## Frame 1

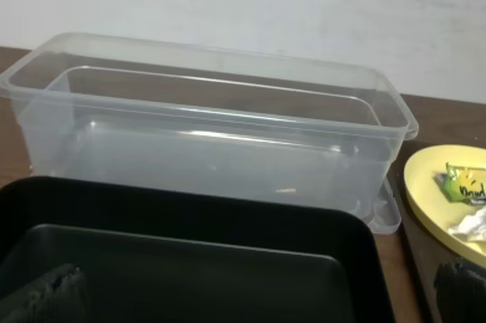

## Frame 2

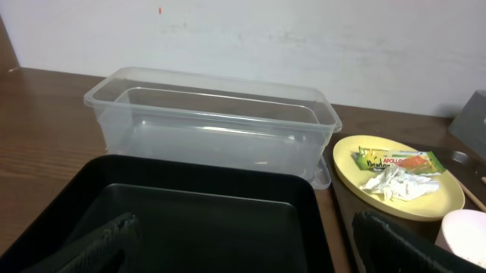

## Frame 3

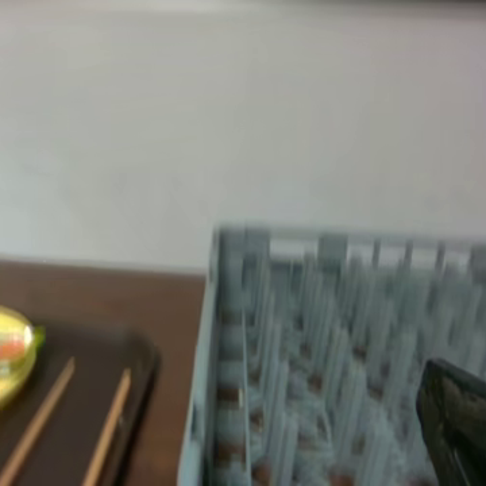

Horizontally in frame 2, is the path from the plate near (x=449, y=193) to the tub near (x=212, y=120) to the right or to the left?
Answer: left
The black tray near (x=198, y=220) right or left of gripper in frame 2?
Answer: left
